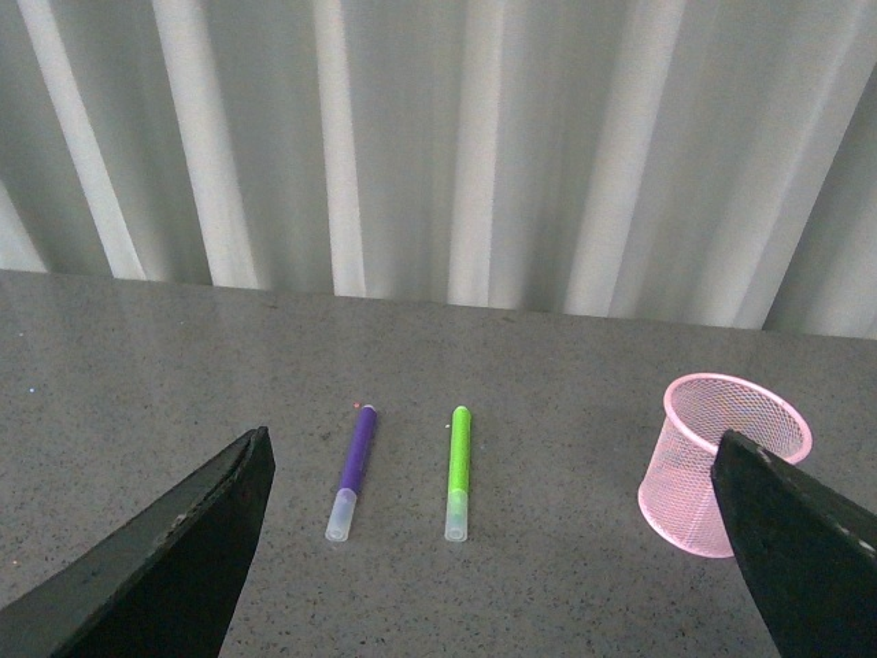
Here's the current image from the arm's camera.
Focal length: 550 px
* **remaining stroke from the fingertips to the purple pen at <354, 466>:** 242 mm
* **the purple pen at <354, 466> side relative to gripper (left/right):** left
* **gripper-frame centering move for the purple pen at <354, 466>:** left: 75 mm, down: 232 mm
